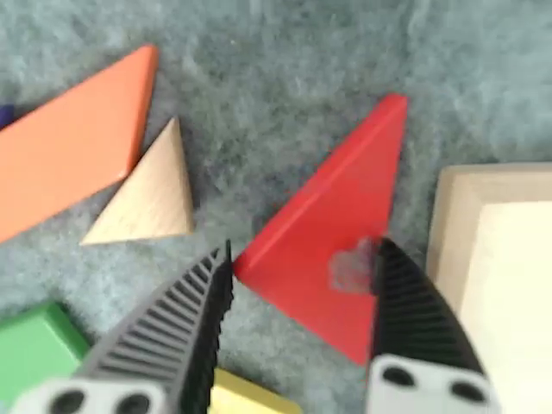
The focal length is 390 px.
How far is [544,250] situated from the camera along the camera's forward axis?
132mm

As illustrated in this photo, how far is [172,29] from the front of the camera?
104 mm

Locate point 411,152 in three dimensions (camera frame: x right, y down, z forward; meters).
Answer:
(0.042, -0.017, 0.119)

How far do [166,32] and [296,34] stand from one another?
0.034 metres

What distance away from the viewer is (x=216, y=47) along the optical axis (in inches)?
4.16

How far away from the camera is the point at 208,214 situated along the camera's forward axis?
124 mm

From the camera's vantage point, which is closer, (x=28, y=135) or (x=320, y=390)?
(x=28, y=135)

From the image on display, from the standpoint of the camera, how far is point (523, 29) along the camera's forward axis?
0.106 m

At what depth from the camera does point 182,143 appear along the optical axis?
0.378 feet

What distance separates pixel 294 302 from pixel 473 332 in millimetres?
73

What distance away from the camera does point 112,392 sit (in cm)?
6.9

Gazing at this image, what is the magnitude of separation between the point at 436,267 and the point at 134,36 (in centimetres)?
11.3

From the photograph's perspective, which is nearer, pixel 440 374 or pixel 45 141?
pixel 440 374

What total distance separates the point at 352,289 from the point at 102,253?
8.1cm

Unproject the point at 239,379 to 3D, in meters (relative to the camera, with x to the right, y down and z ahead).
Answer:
(-0.013, 0.065, 0.148)

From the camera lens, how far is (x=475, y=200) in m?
0.116

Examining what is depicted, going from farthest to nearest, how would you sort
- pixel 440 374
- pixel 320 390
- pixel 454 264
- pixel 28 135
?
pixel 320 390 > pixel 454 264 > pixel 28 135 > pixel 440 374

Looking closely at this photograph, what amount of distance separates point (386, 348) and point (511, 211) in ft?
0.242

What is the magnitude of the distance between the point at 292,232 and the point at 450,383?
5.3 centimetres

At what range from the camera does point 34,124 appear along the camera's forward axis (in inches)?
4.03

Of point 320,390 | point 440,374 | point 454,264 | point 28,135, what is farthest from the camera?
point 320,390

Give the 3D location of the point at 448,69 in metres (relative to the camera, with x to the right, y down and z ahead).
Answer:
(0.049, -0.039, 0.110)

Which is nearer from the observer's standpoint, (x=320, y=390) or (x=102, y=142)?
(x=102, y=142)
